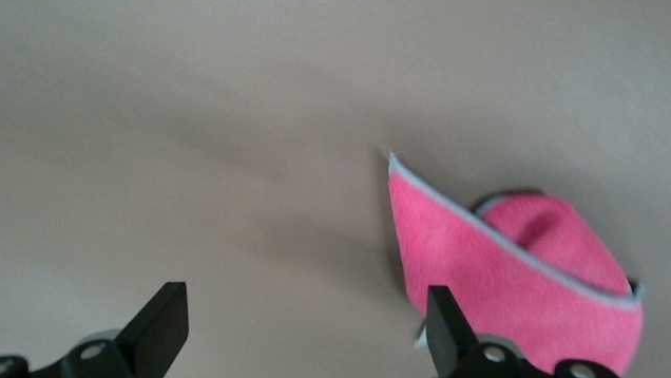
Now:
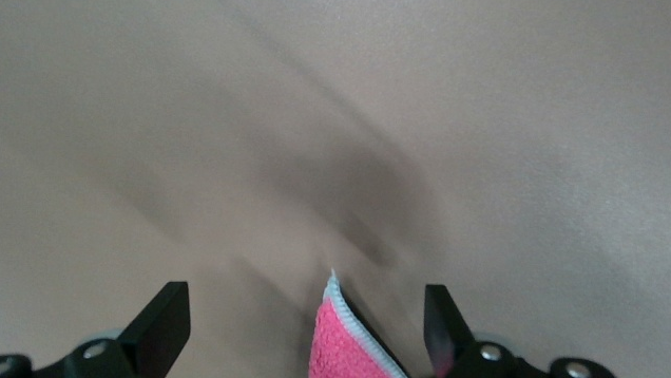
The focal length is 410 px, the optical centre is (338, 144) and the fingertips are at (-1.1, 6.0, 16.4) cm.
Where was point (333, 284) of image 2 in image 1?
[393, 161]
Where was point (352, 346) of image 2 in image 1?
[419, 194]
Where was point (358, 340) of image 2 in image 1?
[422, 189]
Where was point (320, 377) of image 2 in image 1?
[404, 223]
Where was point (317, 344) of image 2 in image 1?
[395, 203]
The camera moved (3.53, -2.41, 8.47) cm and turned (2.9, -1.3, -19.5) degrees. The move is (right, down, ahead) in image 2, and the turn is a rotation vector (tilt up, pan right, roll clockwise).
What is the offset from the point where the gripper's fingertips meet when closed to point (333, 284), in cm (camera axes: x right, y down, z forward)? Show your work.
In image 1: (393, 161)
Lens distortion: small
Without the rotation = (393, 161) rotated by (-2.9, 1.3, 19.5) degrees = (390, 201)
Shift in y = 201 - 284 = -83 px
Pixels from centre = 201 - 144 = 57 px
Depth = (focal length * move down - pixels from centre * move ahead) / shift = (410 * (-2.41) - 57 * 8.47) / (-83) = (-988.1 - 482.79) / (-83) = -1470.89 / (-83) = 17.7 cm
Right of the camera = (x - centre x) * depth / focal length = (333 - 338) * 17.7 / 410 = -0.2 cm
Down from the camera = (y - centre y) * depth / focal length = (284 - 144) * 17.7 / 410 = 6.0 cm
Offset = (right, down, depth) - fingertips = (-0.2, 6.0, 17.7) - (-1.1, 6.0, 16.4) = (0.9, 0.0, 1.3) cm
Between the fingers? maybe
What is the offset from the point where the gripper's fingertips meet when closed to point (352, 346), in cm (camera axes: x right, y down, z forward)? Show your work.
In image 1: (419, 194)
Lens distortion: small
Without the rotation = (419, 194) rotated by (-2.9, 1.3, 19.5) degrees = (404, 241)
Shift in y = 241 - 346 = -105 px
Pixels from centre = 241 - 144 = 97 px
Depth = (focal length * move down - pixels from centre * move ahead) / shift = (410 * (-2.41) - 97 * 8.47) / (-105) = (-988.1 - 821.59) / (-105) = -1809.69 / (-105) = 17.2 cm
Right of the camera = (x - centre x) * depth / focal length = (352 - 338) * 17.2 / 410 = 0.6 cm
Down from the camera = (y - centre y) * depth / focal length = (346 - 144) * 17.2 / 410 = 8.5 cm
Offset = (right, down, depth) - fingertips = (0.6, 8.5, 17.2) - (-1.1, 6.0, 16.4) = (1.7, 2.5, 0.8) cm
Between the fingers? no
